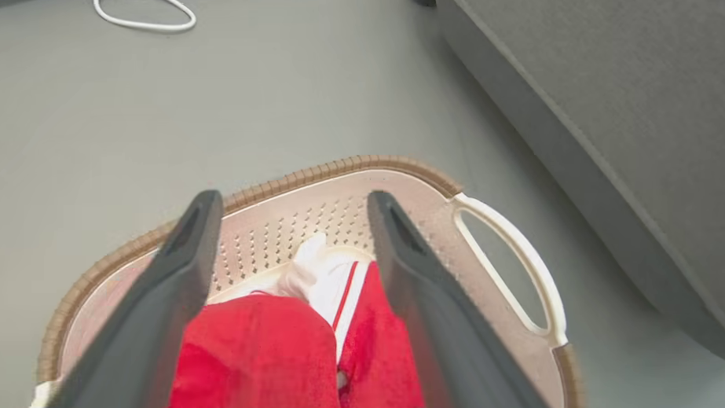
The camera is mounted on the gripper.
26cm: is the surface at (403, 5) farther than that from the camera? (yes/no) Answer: yes
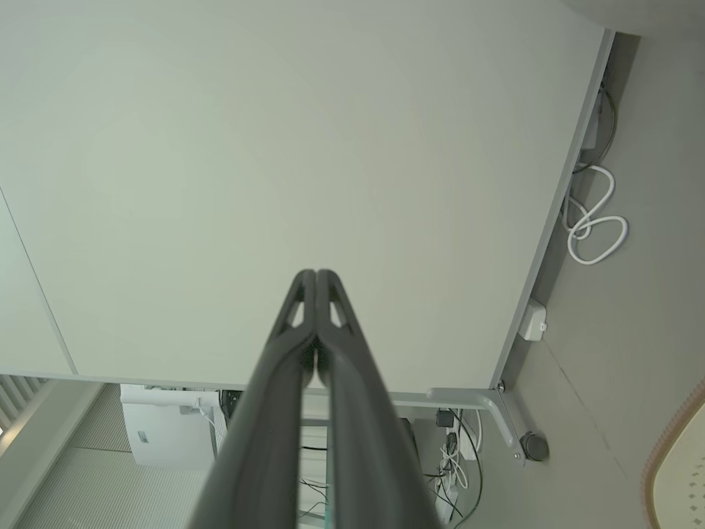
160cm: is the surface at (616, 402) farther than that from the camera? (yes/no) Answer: no
